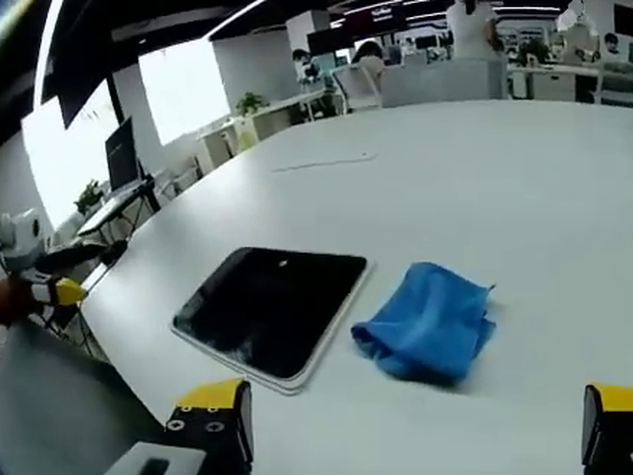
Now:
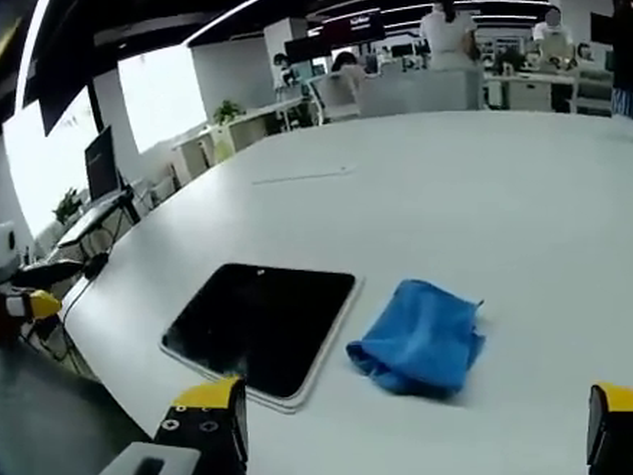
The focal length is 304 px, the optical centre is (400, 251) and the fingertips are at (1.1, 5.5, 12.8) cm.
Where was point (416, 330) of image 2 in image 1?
[424, 313]
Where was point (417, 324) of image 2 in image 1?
[425, 307]
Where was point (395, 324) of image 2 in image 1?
[403, 307]
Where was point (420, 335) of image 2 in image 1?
[427, 319]
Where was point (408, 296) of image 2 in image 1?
[418, 279]
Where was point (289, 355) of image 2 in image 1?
[294, 337]
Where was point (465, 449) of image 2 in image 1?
[466, 441]
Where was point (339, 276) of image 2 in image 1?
[351, 259]
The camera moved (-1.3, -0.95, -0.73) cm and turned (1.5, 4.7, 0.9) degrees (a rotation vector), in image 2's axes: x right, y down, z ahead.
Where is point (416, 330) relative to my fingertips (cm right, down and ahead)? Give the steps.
Match in image 1: (424, 313)
Lens distortion: small
Without the rotation = (424, 313) rotated by (-1.5, -4.7, -0.9) degrees = (400, 321)
Disparity in x = 400 - 416 = -16 px
Pixels from centre = 400 - 400 = 0 px
Depth = (focal length × move right - pixels from centre × move ahead) / disparity = (304 × (-1.3) - 0 × (-0.73)) / (-16) = (-395.2 - 0) / (-16) = -395.2 / (-16) = 24.7 cm
Right of the camera = (x - centre x) × depth / focal length = (416 - 400) × 24.7 / 304 = 1.3 cm
Down from the camera = (y - centre y) × depth / focal length = (330 - 251) × 24.7 / 304 = 6.4 cm
From the fingertips = (right, down, depth) - fingertips = (1.3, 6.4, 24.7) - (1.1, 5.5, 12.8) = (0.2, 0.9, 11.9) cm
If I closed now, would that point be between the fingertips? no
